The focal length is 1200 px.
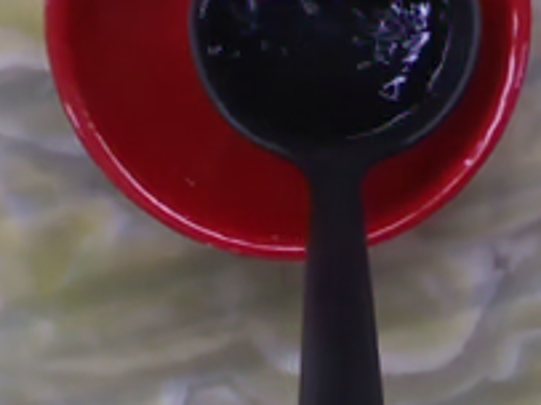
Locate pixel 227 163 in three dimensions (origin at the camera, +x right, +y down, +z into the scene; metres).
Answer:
(-0.015, -0.014, 0.440)

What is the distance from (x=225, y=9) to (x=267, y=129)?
0.031m

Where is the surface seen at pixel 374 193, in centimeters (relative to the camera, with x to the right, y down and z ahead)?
(3.7, -0.3, 42.6)

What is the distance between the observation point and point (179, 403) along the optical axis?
0.464 m

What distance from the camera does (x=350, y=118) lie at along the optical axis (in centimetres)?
29.6

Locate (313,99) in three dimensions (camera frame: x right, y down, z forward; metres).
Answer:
(0.011, -0.025, 0.296)

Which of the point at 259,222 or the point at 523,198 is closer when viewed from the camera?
the point at 259,222

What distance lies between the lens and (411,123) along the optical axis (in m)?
0.294

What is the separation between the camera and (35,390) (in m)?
0.462

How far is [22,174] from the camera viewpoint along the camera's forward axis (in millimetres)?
458

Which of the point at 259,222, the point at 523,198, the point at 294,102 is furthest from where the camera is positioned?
the point at 523,198

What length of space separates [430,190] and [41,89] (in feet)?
0.499

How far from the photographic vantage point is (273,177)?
44.2 centimetres

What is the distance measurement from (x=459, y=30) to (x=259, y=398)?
21.3 centimetres

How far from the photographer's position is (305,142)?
293mm

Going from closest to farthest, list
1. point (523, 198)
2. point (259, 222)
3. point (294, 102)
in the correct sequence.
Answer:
1. point (294, 102)
2. point (259, 222)
3. point (523, 198)

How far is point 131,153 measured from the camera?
414mm

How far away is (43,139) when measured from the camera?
0.458 meters

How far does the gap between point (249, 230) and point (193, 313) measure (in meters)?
0.065

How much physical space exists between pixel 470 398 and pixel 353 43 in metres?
0.215

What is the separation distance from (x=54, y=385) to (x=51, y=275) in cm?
4.1

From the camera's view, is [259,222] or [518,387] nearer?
[259,222]
